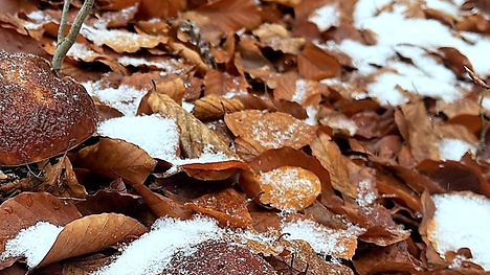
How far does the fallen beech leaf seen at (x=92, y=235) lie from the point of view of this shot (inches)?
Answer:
21.5
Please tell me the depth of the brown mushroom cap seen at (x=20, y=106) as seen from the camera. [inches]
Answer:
22.6
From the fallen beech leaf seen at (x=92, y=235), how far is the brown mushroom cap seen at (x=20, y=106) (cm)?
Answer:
9.5
